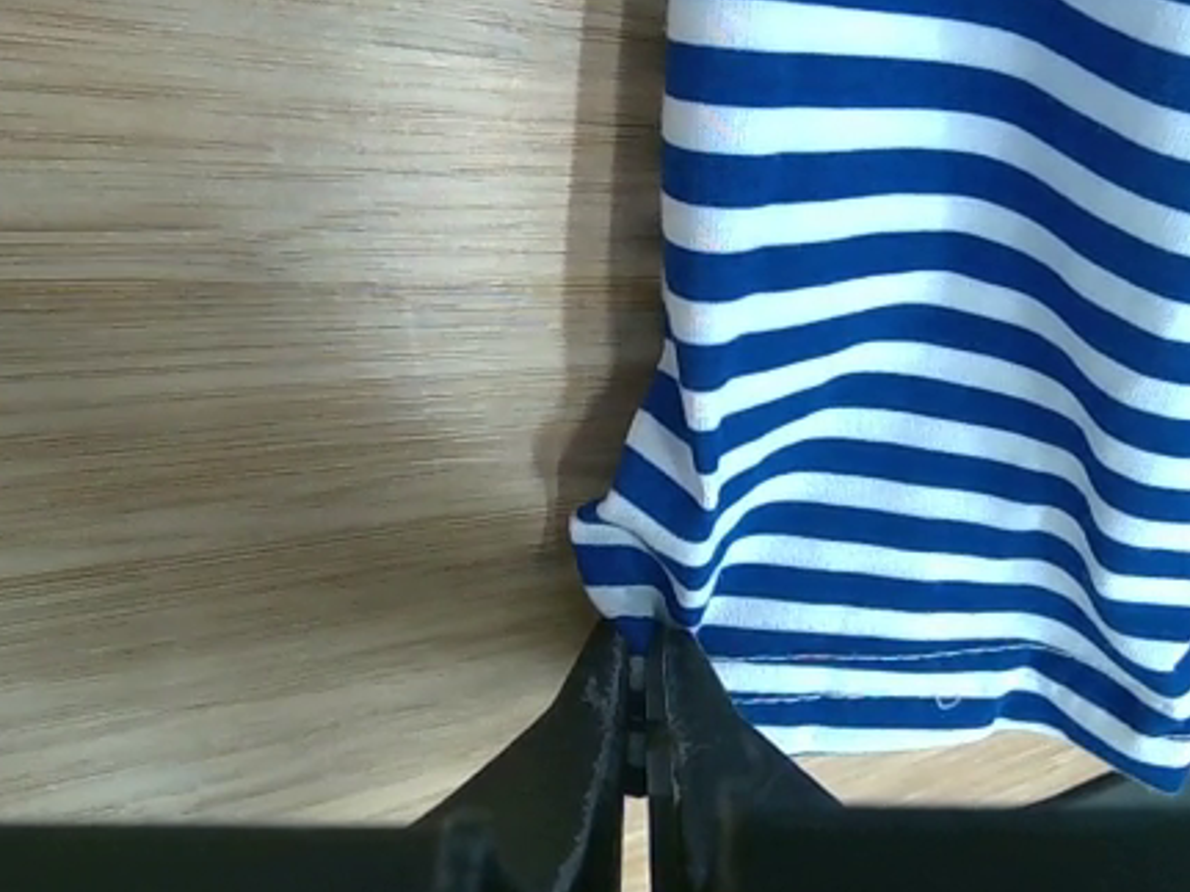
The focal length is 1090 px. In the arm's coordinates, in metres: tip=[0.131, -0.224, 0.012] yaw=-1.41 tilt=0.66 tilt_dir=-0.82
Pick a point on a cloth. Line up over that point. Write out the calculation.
Cloth: at (1056, 136)
Going straight down, the gripper lands at: (626, 631)
Error right in the image ≈ 0.041 m
Error up in the image ≈ 0.067 m
Image right, in the arm's axes = (cos(yaw), sin(yaw)) = (cos(-1.41), sin(-1.41)) = (0.160, -0.987)
Image up, in the arm's axes = (-sin(yaw), cos(yaw)) = (0.987, 0.160)
Move = error right × image right + error up × image up = 0.041 × (0.160, -0.987) + 0.067 × (0.987, 0.160) = (0.073, -0.030) m
Goal = tip + move = (0.131, -0.224) + (0.073, -0.030) = (0.204, -0.254) m
Distance to move = √(0.073² + (-0.030)²) = 0.079 m
Lined up to begin with (within 0.02 m)? 0.079 ≥ 0.02, so no
